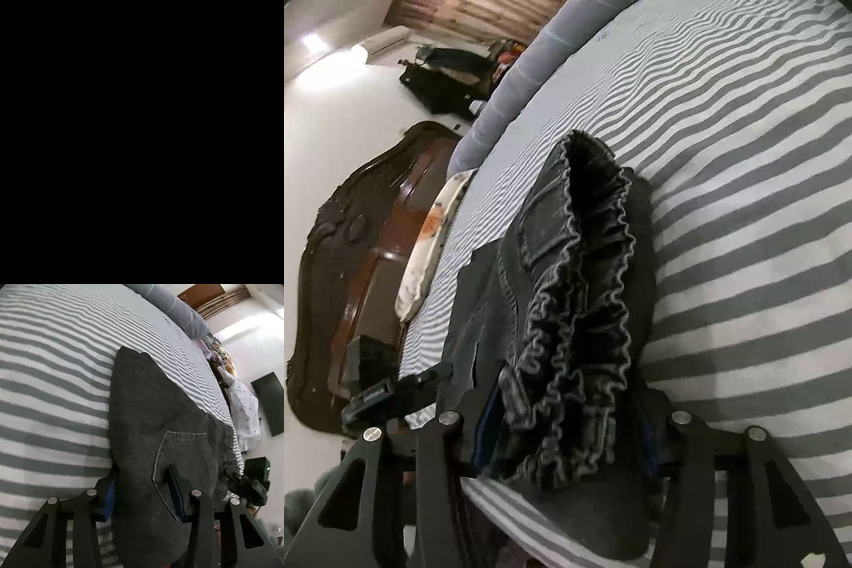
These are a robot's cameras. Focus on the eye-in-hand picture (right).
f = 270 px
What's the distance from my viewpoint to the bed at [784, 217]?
6.8 centimetres.
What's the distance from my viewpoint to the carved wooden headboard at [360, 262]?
112.2 centimetres.
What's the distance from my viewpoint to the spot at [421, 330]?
65.8 centimetres.
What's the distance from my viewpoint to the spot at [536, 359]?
8.4 centimetres.
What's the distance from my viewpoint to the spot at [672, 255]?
10.6 centimetres.
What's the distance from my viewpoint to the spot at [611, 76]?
24.6 centimetres.
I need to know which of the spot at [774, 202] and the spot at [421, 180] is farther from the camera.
The spot at [421, 180].
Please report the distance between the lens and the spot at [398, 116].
155.5 centimetres.
